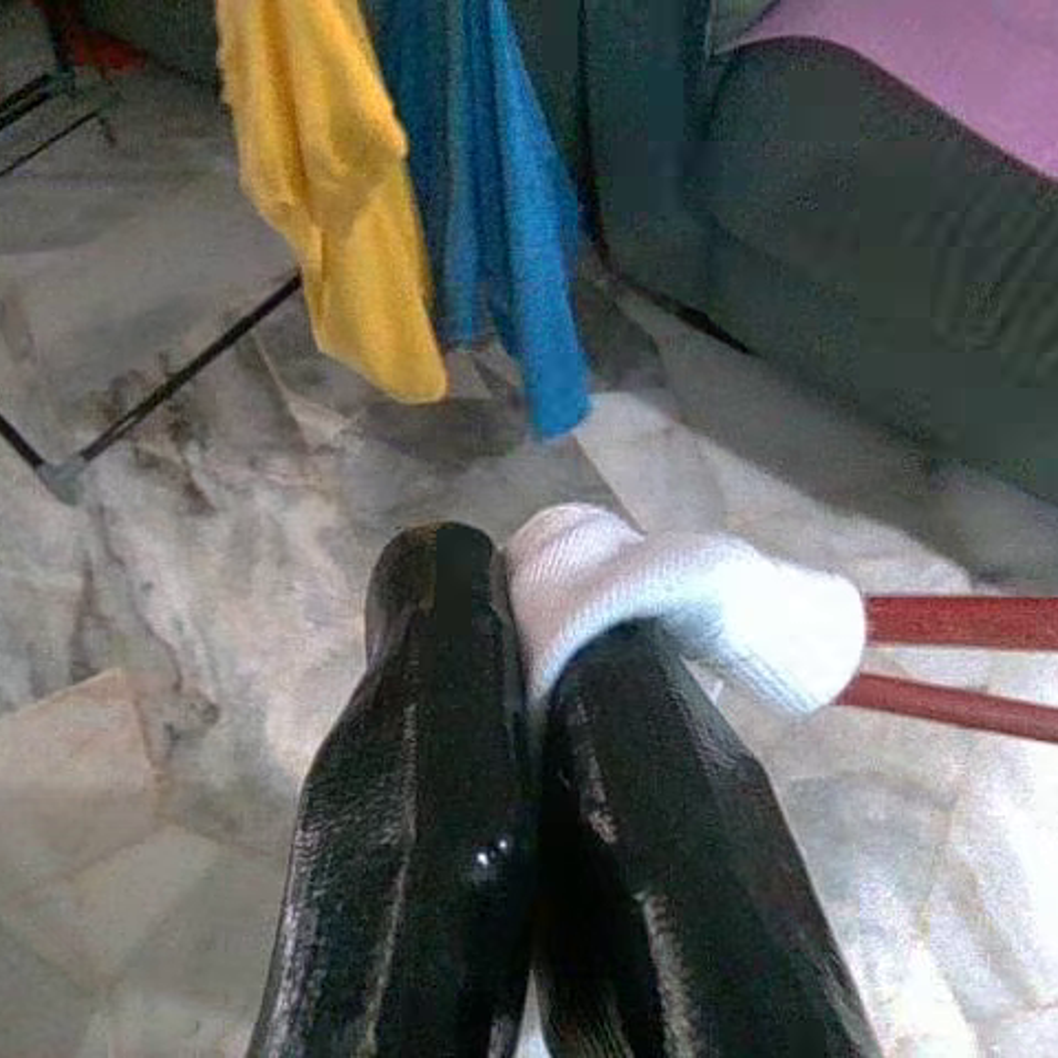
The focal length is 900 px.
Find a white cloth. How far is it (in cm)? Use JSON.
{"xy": [776, 627], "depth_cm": 7.6}
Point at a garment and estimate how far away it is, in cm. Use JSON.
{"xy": [320, 137], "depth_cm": 51.2}
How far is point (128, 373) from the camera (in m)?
1.16
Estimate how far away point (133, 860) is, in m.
0.84
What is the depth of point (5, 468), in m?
1.10
